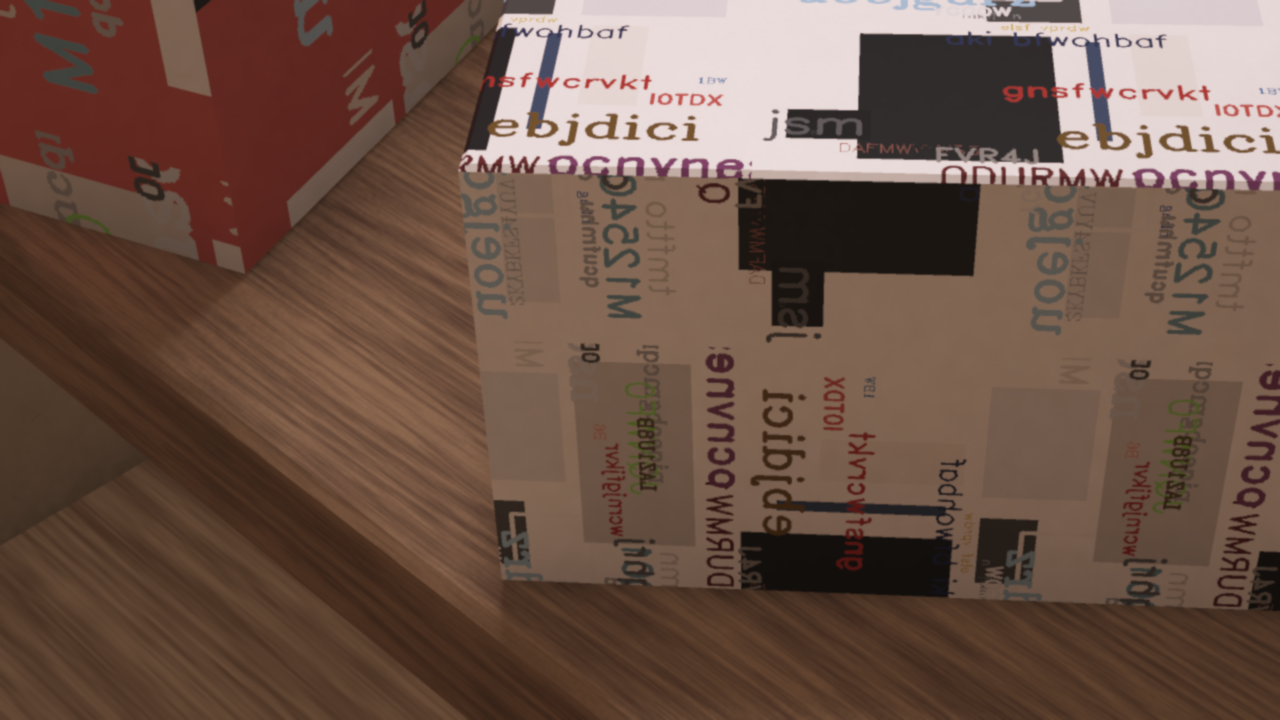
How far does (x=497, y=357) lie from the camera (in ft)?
0.99

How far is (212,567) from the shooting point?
126.7cm

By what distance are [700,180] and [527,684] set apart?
88 millimetres

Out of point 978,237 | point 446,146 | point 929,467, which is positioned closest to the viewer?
point 978,237

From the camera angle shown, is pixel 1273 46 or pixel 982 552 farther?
pixel 982 552

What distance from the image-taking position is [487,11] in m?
0.45

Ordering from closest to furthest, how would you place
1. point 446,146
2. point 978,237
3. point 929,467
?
point 978,237 < point 929,467 < point 446,146

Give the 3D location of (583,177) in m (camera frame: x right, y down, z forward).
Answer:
(-0.007, -0.024, 0.281)

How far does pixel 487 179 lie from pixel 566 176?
0.01 metres

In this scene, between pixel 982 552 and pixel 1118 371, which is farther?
pixel 982 552

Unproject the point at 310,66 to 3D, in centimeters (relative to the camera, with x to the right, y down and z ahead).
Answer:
(-6.0, -5.3, 39.4)

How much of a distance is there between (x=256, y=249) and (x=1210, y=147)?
0.18 meters

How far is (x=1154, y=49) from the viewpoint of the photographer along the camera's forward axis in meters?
0.30

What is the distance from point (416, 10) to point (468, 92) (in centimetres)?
2.2

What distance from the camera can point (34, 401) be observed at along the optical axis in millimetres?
1256

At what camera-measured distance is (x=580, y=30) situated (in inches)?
12.07

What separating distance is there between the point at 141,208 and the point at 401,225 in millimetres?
47

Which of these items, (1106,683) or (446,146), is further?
(446,146)

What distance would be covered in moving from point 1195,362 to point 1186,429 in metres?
0.01

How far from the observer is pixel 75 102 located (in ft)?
1.26

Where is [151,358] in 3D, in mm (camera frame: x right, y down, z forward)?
(-85, 0, 376)

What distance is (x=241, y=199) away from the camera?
38.4 centimetres

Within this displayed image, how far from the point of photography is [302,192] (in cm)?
40.2
